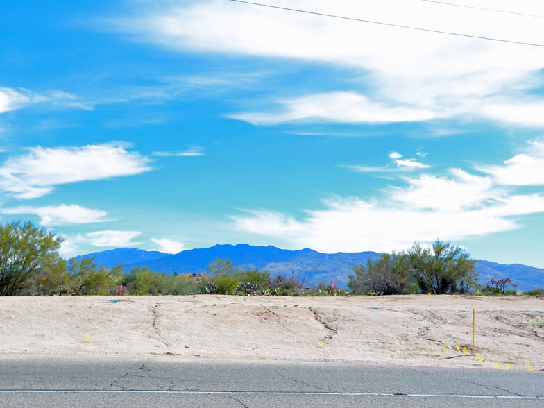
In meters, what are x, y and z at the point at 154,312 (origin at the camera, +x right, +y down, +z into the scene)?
(-4.17, 3.85, 18.82)

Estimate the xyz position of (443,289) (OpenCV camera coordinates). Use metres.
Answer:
(11.30, 5.60, 34.70)

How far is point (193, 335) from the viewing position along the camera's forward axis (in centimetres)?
1660

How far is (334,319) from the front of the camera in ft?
62.5

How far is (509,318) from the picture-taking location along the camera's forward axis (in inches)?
812

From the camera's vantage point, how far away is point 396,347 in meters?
16.3

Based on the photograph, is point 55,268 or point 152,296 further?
point 55,268

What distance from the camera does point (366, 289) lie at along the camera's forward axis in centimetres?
3345

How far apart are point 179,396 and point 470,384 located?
5574 mm

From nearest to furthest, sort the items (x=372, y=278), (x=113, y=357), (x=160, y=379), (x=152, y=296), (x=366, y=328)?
(x=160, y=379)
(x=113, y=357)
(x=366, y=328)
(x=152, y=296)
(x=372, y=278)

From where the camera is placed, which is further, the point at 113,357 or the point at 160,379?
the point at 113,357

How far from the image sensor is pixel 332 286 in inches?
1203

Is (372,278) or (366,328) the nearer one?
(366,328)

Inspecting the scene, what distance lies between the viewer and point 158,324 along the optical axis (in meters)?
17.4

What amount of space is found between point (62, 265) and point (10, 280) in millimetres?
2657

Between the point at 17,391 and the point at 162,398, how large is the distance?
7.67 ft

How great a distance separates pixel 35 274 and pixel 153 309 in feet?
39.7

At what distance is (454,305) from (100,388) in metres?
18.5

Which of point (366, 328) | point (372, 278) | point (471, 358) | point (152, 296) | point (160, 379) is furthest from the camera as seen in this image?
point (372, 278)

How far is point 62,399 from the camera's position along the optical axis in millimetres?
7881

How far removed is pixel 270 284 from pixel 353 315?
13.6 metres

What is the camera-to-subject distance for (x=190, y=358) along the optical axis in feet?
42.5

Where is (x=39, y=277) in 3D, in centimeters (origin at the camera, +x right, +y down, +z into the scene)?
(-1235, 390, 2835)
